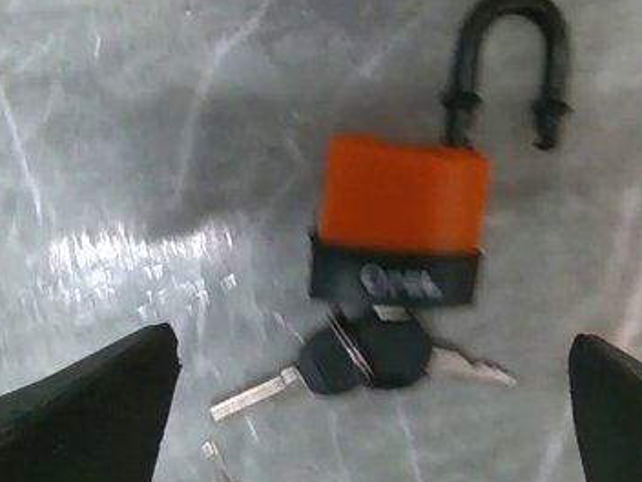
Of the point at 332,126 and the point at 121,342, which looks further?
the point at 332,126

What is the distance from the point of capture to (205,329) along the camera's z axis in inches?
8.30

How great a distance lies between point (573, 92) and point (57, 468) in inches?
6.18

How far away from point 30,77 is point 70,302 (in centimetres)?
6.1

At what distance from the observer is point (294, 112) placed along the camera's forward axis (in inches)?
7.47

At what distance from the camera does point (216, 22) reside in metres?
0.181

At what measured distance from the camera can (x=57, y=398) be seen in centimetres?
10.5

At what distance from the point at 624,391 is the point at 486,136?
102mm

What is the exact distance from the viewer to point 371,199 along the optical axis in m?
0.179

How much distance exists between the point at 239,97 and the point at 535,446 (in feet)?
0.492

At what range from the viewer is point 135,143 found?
0.624ft

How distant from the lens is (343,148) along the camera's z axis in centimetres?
17.9

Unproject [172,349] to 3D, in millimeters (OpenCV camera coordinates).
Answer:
(-30, 23, 151)

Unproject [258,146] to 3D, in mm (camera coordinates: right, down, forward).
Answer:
(-16, -25, 192)

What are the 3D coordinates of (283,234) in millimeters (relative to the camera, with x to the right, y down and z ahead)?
(-10, -2, 202)

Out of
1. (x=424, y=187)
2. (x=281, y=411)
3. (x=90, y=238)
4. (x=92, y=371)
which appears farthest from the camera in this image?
(x=281, y=411)

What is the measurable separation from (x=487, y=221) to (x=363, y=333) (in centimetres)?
4.9

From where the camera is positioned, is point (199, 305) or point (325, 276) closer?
point (325, 276)

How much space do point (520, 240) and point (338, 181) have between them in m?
0.063

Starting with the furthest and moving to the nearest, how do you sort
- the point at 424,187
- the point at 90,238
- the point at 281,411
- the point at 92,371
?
1. the point at 281,411
2. the point at 90,238
3. the point at 424,187
4. the point at 92,371

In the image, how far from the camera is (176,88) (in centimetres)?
18.6

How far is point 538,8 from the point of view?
0.586 ft

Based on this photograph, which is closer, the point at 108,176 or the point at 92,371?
the point at 92,371
